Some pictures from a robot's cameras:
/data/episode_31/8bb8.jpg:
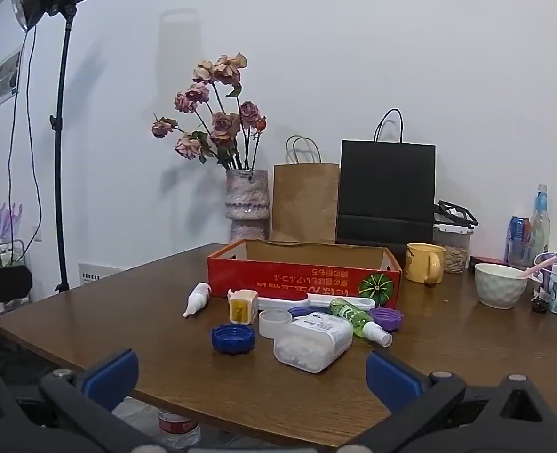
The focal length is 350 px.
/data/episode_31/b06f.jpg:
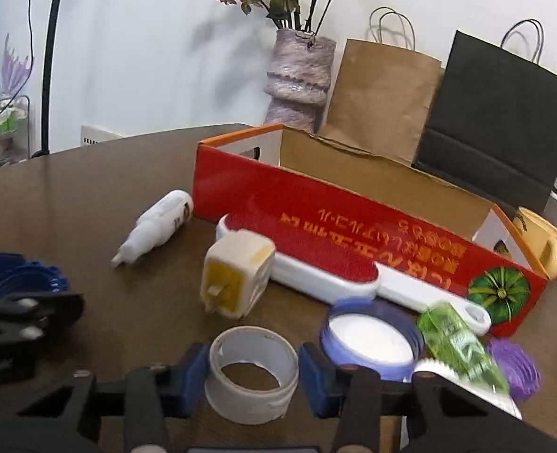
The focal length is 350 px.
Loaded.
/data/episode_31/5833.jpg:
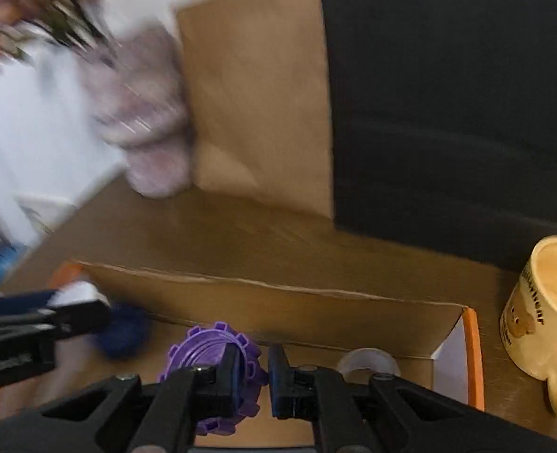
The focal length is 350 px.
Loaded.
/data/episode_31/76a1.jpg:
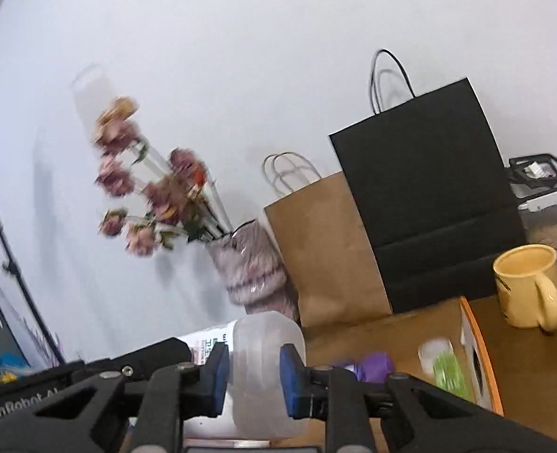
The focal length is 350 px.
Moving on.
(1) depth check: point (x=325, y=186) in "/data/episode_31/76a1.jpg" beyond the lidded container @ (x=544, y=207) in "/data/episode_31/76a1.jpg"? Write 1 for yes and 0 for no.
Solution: 1
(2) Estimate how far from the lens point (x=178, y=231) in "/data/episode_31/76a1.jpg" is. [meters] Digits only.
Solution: 0.728
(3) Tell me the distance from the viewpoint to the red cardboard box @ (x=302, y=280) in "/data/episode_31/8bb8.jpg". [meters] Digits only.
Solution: 0.565
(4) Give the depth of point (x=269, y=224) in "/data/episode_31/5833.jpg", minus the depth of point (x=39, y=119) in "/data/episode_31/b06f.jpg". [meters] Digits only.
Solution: -0.969
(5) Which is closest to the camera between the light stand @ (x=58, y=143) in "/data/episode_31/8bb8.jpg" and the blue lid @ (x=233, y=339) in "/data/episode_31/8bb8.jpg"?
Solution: blue lid
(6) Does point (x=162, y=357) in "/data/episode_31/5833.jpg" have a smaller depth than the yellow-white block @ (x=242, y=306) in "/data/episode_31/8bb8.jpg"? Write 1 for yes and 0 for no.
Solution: 1
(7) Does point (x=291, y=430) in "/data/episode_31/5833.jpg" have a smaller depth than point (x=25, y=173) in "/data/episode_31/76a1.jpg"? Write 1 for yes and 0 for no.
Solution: 1
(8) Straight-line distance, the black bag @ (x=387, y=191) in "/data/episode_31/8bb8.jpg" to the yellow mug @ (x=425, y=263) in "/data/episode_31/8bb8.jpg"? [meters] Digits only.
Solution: 0.227
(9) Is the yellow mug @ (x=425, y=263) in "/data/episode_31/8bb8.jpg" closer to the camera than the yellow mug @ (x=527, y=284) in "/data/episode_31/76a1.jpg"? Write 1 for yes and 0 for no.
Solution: 0
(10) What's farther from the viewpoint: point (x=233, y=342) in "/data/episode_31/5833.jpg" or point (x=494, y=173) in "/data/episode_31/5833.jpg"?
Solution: point (x=494, y=173) in "/data/episode_31/5833.jpg"
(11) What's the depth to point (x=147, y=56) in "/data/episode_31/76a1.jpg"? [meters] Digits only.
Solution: 0.791
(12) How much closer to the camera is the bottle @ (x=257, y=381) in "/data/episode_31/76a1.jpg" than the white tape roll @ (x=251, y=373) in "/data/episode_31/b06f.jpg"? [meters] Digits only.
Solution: 0.050
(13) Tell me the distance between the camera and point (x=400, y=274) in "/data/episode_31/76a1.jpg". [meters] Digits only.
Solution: 0.551
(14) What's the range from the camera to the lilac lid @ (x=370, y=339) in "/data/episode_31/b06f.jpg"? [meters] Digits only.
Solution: 0.218
